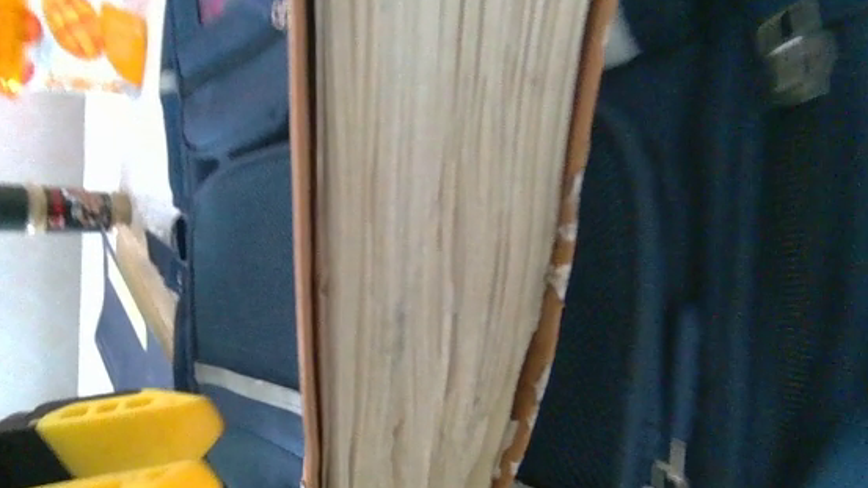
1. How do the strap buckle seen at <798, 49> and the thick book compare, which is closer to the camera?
The thick book
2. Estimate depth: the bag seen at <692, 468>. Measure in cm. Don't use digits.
Twelve centimetres
